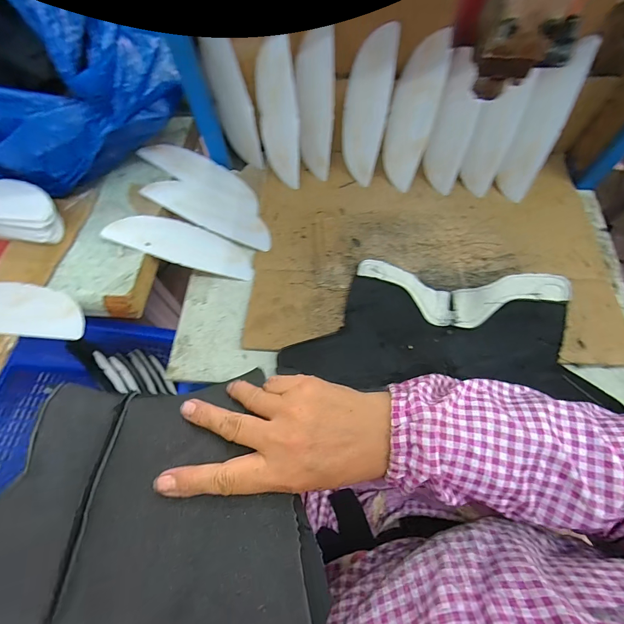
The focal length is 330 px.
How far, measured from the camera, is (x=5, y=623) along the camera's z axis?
17.5 cm

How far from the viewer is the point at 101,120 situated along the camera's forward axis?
458 millimetres

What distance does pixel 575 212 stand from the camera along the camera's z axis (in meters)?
0.542

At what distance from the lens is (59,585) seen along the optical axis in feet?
0.615

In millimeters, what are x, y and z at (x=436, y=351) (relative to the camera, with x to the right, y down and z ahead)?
(162, 51, 434)

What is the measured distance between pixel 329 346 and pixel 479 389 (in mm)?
215

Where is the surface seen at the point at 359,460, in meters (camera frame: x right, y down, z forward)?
(0.033, 0.103, 0.230)

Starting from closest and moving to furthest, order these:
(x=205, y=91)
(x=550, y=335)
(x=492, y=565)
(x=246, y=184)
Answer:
(x=492, y=565) < (x=550, y=335) < (x=205, y=91) < (x=246, y=184)

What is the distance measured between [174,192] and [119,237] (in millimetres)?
119

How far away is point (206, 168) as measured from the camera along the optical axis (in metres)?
0.566

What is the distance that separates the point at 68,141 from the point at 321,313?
1.390 feet

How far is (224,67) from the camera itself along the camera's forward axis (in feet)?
1.557

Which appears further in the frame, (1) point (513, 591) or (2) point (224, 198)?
(2) point (224, 198)

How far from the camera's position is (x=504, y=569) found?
0.680 ft

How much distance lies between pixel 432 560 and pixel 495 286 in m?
0.335

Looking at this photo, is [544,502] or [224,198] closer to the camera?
[544,502]

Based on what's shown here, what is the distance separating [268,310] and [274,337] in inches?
1.70

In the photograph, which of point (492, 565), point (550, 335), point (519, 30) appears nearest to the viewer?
point (519, 30)

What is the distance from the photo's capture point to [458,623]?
0.612 feet

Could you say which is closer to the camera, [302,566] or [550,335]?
[302,566]

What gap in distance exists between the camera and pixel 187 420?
0.843 feet

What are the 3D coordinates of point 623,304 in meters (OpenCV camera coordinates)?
(0.449, -0.011, 0.480)

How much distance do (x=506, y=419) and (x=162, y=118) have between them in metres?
0.585
